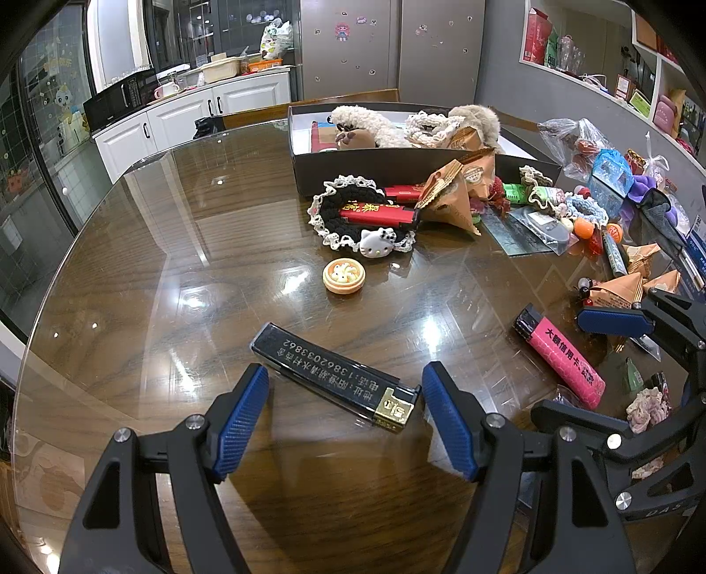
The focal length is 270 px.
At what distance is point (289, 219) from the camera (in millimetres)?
206

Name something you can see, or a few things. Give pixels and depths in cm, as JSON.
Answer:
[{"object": "round orange charm", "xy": [343, 276], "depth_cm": 15.6}, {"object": "black box", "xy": [375, 161], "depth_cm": 20.3}, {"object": "long black lighter", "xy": [336, 379], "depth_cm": 11.2}, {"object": "red lighter", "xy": [377, 216], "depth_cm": 17.3}, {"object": "pink lighter", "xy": [561, 356], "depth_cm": 11.6}]

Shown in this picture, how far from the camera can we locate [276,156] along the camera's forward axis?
0.956 ft

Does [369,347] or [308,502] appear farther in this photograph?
[369,347]

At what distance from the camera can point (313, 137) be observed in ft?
0.978

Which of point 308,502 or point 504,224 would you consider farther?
point 504,224

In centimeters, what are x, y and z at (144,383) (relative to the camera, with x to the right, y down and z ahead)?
(-11.7, 5.0, 12.0)

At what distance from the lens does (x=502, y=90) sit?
2.908 feet

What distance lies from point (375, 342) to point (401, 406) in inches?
1.66

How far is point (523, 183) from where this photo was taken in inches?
8.21

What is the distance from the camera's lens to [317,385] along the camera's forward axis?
0.112 meters

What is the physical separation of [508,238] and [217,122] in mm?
550

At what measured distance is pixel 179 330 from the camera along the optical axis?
5.64 inches

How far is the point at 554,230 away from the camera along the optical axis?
0.629 feet

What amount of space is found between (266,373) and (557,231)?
0.860 feet

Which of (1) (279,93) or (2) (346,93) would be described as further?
(1) (279,93)

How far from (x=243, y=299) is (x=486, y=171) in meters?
0.210

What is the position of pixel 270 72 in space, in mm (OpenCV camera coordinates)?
(-422, -1243, 1085)
